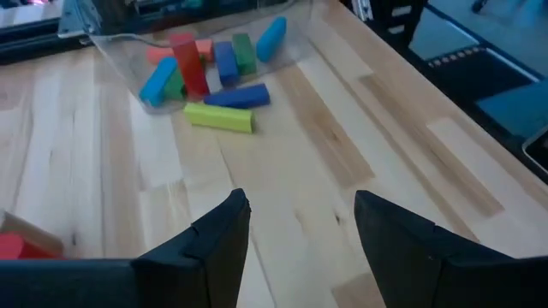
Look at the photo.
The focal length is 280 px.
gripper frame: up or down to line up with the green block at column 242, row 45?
Up.
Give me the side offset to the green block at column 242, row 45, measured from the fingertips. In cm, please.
Left by 6 cm.
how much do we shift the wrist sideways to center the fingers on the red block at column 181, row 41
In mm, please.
Left by 110 mm.
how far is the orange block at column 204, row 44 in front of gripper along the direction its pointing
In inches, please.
13 in.
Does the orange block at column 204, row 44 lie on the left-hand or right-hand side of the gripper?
Left.
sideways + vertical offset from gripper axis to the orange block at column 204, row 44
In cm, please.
Left by 11 cm; up by 7 cm.
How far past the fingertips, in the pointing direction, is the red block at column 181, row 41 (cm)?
21 cm.
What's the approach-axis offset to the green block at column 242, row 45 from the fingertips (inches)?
12 in.
